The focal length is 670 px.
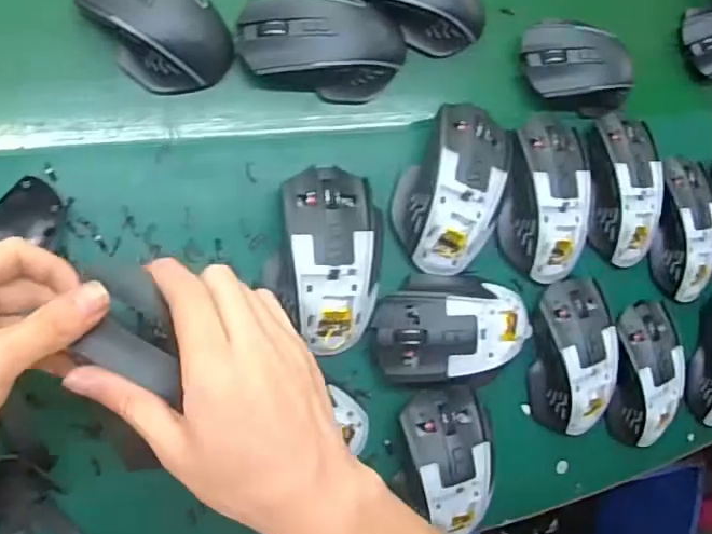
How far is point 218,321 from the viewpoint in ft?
0.932

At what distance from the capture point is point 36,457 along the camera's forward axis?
1.215 ft

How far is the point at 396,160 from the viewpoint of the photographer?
1.542 ft

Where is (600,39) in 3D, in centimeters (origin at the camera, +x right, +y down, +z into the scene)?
(20.6, -16.9, 48.9)

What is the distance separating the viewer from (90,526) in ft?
1.253

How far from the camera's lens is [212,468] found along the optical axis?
273 mm

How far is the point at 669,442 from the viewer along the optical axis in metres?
0.527

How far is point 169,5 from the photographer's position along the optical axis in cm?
38.4

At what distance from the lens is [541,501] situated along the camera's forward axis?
0.492 m

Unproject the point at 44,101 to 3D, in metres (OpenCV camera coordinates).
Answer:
(-0.208, -0.109, 0.401)

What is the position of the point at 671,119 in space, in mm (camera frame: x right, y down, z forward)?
(295, -117, 549)

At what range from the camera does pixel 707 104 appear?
1.861 feet
